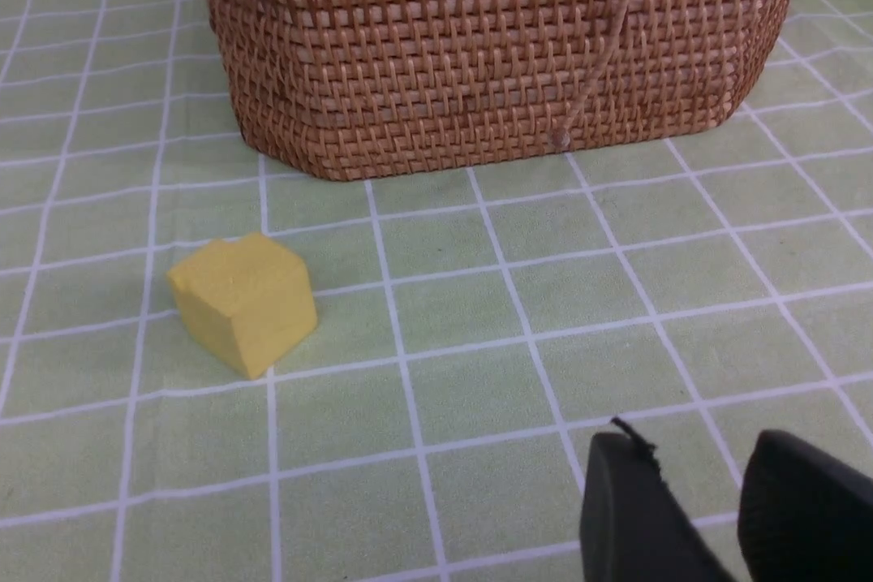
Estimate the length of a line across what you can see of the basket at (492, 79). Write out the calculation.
Real size ~ 24.6 cm
Edges: (229, 89), (751, 89)
Apparent size = 751 - 229 = 522 px
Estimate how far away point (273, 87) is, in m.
0.319
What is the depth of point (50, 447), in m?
0.248
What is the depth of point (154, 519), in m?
0.228
